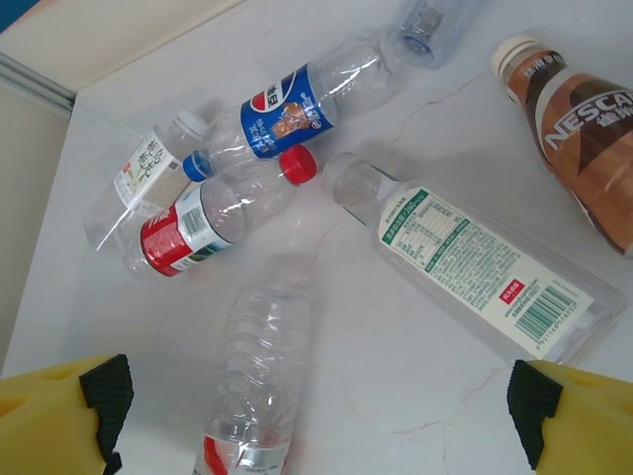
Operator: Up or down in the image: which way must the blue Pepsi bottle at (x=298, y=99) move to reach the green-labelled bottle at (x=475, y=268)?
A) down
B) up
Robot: A)
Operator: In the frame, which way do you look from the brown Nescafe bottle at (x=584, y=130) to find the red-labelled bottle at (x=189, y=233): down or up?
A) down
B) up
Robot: A)
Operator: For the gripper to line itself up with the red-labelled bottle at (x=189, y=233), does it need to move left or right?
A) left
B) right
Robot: A)
